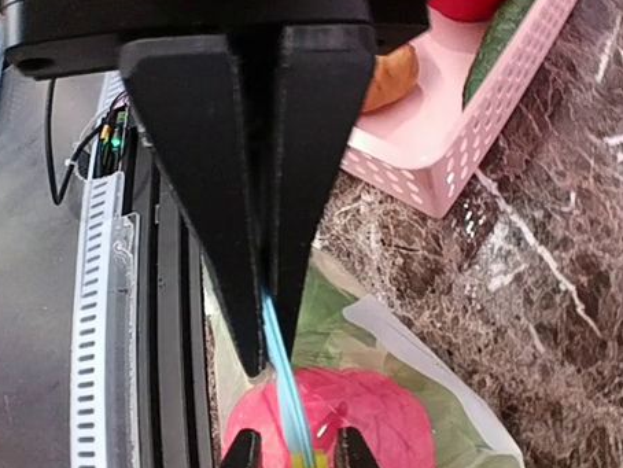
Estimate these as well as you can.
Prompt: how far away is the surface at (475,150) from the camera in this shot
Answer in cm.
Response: around 26.9 centimetres

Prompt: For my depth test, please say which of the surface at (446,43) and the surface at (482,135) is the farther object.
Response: the surface at (446,43)

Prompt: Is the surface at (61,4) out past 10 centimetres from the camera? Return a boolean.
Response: false

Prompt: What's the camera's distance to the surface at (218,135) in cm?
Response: around 8.1 centimetres

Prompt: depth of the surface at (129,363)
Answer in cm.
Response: around 31.6 centimetres

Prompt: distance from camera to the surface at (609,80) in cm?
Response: around 28.8 centimetres

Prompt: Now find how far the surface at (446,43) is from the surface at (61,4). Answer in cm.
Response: around 33.8 centimetres

